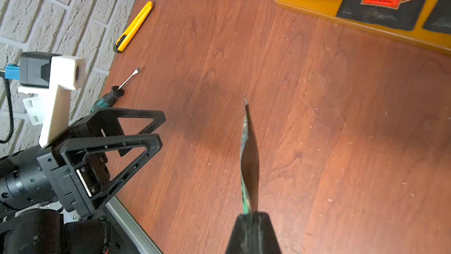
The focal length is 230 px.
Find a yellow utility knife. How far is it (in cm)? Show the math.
Location: (125, 39)
Opposite edges: (116, 52), (151, 1)
Apparent size = √((151 - 116)² + (52 - 1)²) = 62 px
True size ≈ 14.9 cm
Depth = focal length · true size / apparent size = 230 · 14.9 / 62 = 55.3 cm
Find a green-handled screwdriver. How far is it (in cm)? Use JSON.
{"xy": [113, 95], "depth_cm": 53.6}
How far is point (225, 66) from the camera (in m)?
0.376
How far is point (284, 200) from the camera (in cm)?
27.1
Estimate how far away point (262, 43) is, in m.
0.344
